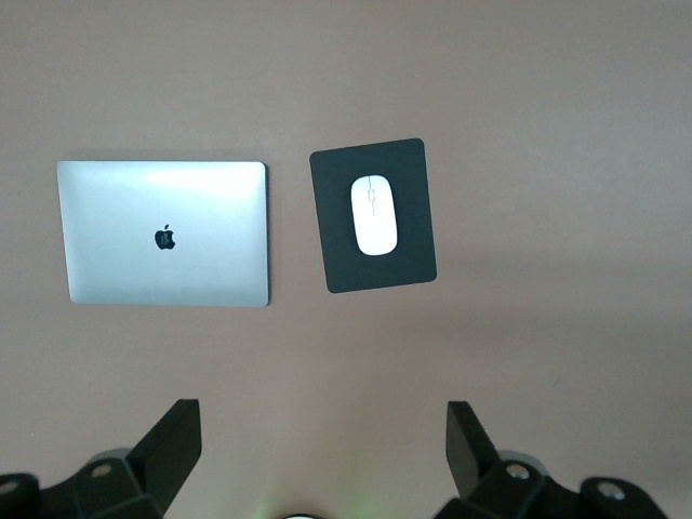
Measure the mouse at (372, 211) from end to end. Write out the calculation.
Actual span ≈ 11.1 cm
Opposite edges: (368, 176), (379, 255)
Apparent span = √((379 - 368)² + (255 - 176)²) = 80 px
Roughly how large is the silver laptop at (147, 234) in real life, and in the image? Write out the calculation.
Actual span ≈ 30.3 cm
Opposite edges: (64, 234), (266, 234)
Apparent span = 266 - 64 = 202 px
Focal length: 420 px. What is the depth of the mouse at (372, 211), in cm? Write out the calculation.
Depth = focal length · actual span / apparent span = 420 · 11.1 / 80 = 58.3 cm
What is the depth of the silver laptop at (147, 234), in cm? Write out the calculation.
Depth = focal length · actual span / apparent span = 420 · 30.3 / 202 = 63.0 cm
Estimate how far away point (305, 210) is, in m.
0.61
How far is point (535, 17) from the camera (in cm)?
56.7
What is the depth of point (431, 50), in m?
0.57
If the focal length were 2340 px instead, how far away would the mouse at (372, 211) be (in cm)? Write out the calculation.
Depth = focal length · actual span / apparent span = 2340 · 11.1 / 80 = 324.7 cm
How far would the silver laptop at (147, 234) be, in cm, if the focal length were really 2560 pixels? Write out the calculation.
Depth = focal length · actual span / apparent span = 2560 · 30.3 / 202 = 384.0 cm
